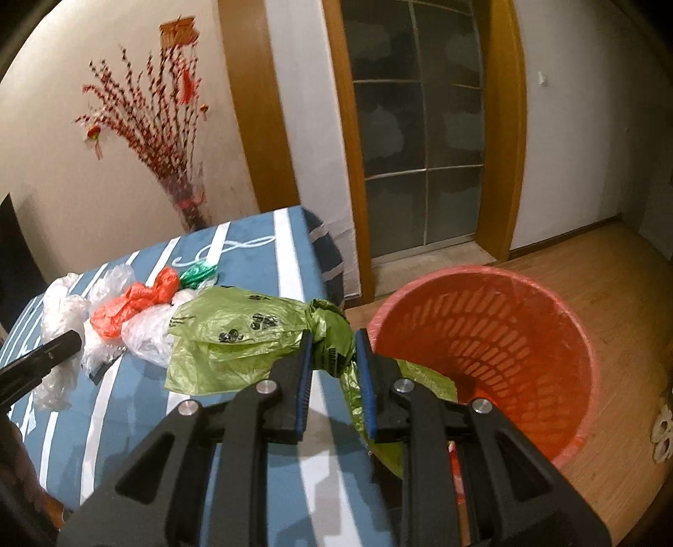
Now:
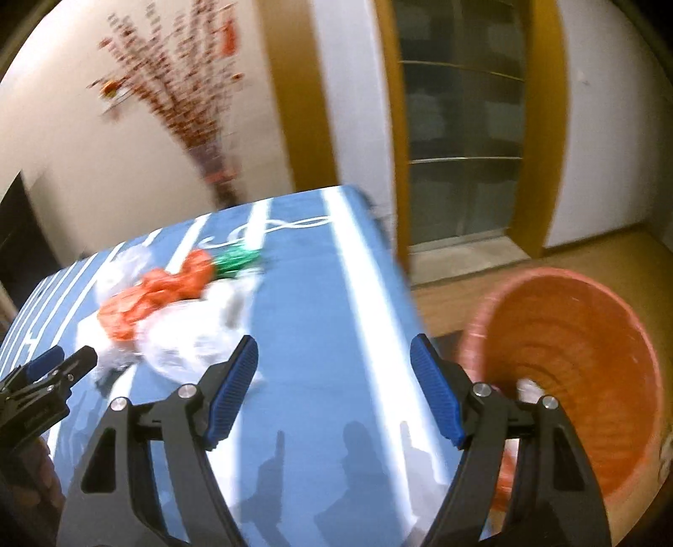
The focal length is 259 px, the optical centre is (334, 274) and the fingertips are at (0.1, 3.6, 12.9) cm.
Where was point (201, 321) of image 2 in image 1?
[170, 320]
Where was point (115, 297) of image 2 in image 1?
[104, 306]
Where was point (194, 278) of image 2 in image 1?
[164, 289]
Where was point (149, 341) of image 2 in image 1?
[131, 337]
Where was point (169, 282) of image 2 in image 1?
[145, 292]
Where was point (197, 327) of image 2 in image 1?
[167, 324]
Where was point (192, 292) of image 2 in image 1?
[163, 300]
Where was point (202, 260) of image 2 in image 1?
[170, 275]
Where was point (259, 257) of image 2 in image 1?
[215, 272]
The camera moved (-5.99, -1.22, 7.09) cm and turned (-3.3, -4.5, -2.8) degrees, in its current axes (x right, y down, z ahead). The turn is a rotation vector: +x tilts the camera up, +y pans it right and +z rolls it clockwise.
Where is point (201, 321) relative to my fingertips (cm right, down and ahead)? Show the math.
In image 1: (170, 320)
Lens distortion: too large to triangulate
Depth by eye ≈ 19.6 cm
Right of the camera ≈ -11.3 cm
Down from the camera ≈ 3.9 cm
Offset = (right, down, depth) - fingertips = (-11.3, 3.9, 19.6) - (0.1, 3.6, 12.9) = (-11.4, 0.3, 6.7) cm
Is that point where the fingertips would close? no
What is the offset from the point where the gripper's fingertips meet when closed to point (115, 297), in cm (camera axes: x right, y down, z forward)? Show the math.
In image 1: (104, 306)
Lens distortion: too large to triangulate
Depth by eye ≈ 21.2 cm
Right of the camera ≈ -24.6 cm
Down from the camera ≈ 2.5 cm
Offset = (right, down, depth) - fingertips = (-24.6, 2.5, 21.2) - (0.1, 3.6, 12.9) = (-24.7, -1.1, 8.3) cm
Is that point where the fingertips would close? no
